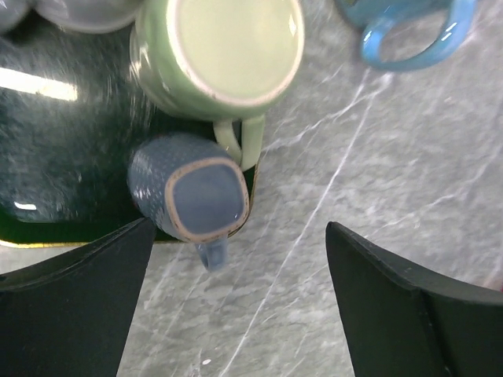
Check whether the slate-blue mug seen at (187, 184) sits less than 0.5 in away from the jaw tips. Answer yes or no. no
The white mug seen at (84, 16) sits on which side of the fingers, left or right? left
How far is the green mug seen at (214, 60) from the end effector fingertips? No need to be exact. 3 in
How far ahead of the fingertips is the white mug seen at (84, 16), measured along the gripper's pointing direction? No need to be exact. 4 in
